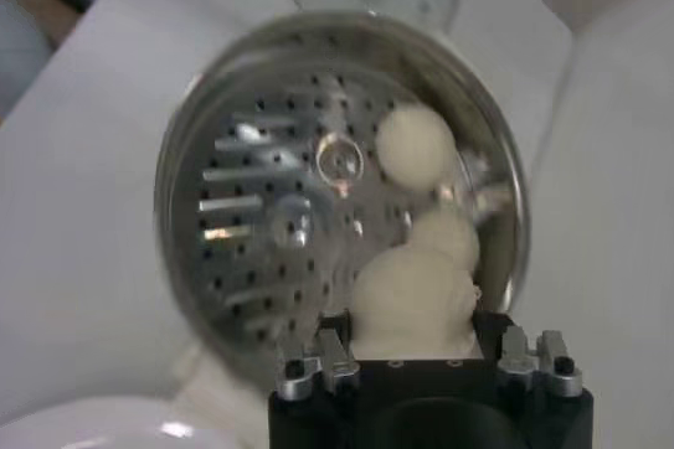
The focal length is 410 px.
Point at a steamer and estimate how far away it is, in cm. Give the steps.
Position in the image: (263, 160)
Edges: (159, 243), (507, 127)
Apparent size = √((507 - 159)² + (243 - 127)²) = 367 px
Actual size ≈ 29.2 cm
Depth = focal length · actual size / apparent size = 410 · 29.2 / 367 = 32.6 cm
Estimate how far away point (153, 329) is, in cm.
41.6
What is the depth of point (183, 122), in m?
0.253
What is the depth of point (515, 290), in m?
0.357
